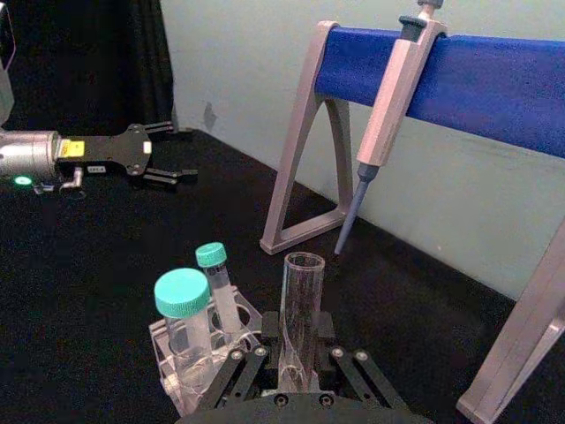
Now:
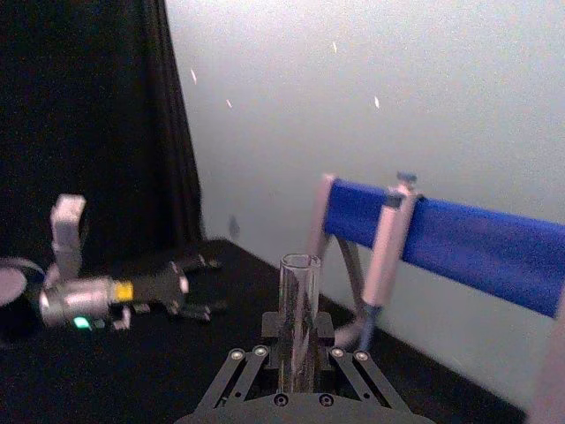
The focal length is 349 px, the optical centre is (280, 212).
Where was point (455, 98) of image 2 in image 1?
out of view
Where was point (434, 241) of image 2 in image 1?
[454, 87]
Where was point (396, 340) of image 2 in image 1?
[379, 229]
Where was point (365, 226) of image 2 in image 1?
[365, 79]
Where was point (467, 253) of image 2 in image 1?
[495, 97]
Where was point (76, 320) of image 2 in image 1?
[17, 178]
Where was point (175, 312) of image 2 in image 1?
[135, 173]
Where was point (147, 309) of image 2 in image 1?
[103, 170]
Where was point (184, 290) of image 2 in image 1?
[147, 152]
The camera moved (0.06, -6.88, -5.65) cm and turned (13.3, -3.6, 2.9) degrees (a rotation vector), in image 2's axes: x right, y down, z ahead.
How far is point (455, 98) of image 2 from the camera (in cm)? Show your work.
Same point in image 1: out of view, so can't triangulate
Estimated depth ≈ 39.9 cm
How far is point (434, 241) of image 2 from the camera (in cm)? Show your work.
Same point in image 1: (454, 87)
Lens distortion: small
Corrected for the turn = (454, 87) rotated by (-13.3, 3.6, -2.9) degrees = (467, 161)
Shift in y = 161 - 241 = -80 px
Pixels from centre = 161 - 212 = -51 px
Depth = (focal length × move down - pixels from centre × move ahead) / shift = (349 × (-6.88) - (-51) × (-5.65)) / (-80) = (-2401.12 - 288.15) / (-80) = -2689.27 / (-80) = 33.6 cm
